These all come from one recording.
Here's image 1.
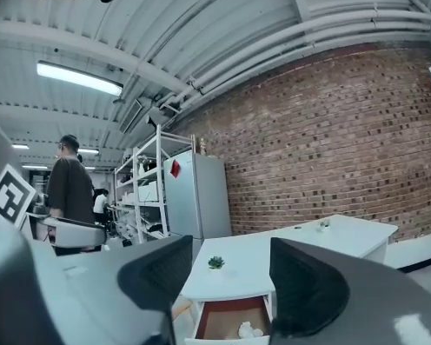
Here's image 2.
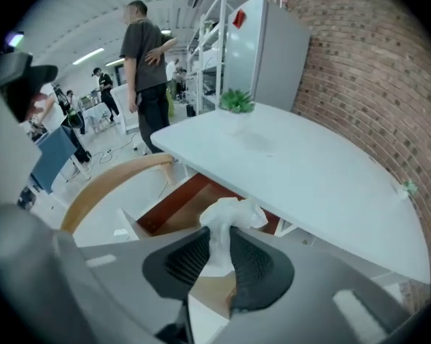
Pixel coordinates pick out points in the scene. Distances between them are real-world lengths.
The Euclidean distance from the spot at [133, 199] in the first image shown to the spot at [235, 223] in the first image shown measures 1.8 meters.
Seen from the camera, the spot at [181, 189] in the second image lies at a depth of 0.3 meters.
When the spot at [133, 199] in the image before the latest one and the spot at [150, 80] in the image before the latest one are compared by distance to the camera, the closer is the spot at [150, 80] in the image before the latest one.
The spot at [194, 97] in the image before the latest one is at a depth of 1.7 meters.
